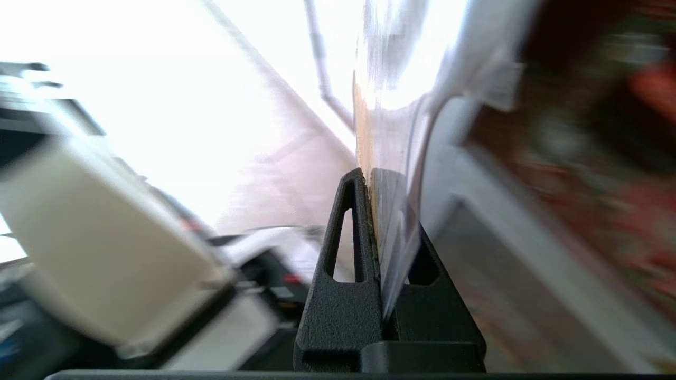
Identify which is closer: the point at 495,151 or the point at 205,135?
the point at 495,151

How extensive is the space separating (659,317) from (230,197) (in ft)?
4.399

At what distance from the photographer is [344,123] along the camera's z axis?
1.274 metres

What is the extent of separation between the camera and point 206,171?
147.4 centimetres

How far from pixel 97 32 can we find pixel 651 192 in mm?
2448

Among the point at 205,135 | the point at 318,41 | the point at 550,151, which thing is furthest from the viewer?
the point at 205,135

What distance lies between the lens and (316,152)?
4.775ft

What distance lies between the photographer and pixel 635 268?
294 millimetres

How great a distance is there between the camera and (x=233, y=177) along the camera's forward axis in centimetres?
144.9

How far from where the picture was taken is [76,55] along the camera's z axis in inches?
72.89

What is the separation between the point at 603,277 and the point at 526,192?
3.91 inches

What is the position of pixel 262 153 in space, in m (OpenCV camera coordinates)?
(-0.327, -0.152, 1.478)

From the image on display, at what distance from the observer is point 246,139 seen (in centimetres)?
151.5

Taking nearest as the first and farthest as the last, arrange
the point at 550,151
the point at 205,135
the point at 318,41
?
the point at 550,151, the point at 318,41, the point at 205,135

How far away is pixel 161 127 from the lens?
62.65 inches

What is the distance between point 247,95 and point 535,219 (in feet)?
4.880

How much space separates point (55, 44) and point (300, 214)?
5.660ft

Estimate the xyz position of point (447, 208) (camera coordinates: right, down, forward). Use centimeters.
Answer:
(14.0, 2.5, 44.0)

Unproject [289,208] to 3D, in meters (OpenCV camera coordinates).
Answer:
(-0.198, 0.078, 1.371)

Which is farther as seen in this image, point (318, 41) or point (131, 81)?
point (131, 81)

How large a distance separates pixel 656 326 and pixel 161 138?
1.718 metres

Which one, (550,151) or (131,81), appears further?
(131,81)

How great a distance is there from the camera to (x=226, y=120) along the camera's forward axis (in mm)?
1564
